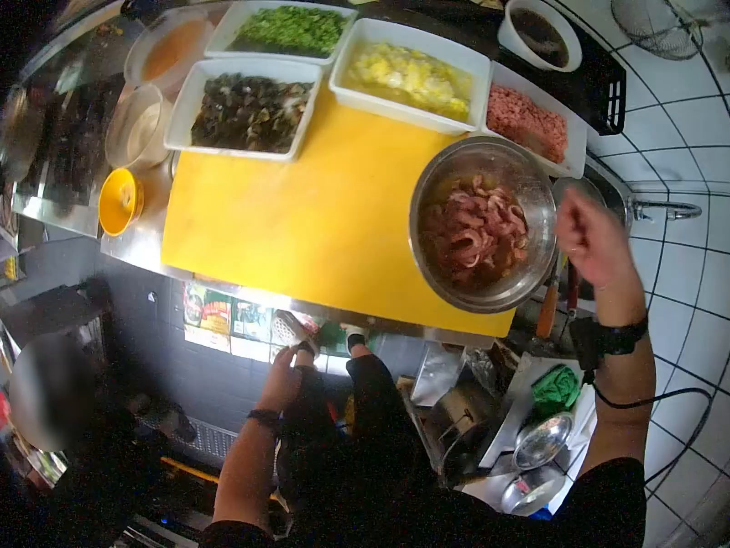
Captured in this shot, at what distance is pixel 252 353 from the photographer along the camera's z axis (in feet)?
3.82

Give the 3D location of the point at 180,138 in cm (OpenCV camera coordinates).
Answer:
(-26.9, -19.0, 30.2)

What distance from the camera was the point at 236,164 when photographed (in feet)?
1.16

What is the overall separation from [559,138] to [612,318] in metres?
0.32

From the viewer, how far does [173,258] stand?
1.234 ft

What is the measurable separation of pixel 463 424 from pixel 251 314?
0.92 metres

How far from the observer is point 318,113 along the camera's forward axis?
344mm

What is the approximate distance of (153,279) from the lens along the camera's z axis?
1.06 metres

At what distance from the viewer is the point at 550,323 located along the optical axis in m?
0.41

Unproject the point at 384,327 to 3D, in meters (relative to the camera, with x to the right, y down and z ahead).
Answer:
(0.079, 0.222, 1.156)

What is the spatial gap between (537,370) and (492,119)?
50.0 cm

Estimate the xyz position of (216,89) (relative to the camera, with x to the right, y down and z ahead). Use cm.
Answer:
(-22.3, -26.2, 29.8)

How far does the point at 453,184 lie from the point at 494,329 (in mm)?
251

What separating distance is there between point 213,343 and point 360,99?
3.940ft

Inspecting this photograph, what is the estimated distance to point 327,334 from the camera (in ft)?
3.86

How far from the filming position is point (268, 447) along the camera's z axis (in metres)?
0.45

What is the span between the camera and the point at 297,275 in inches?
16.02
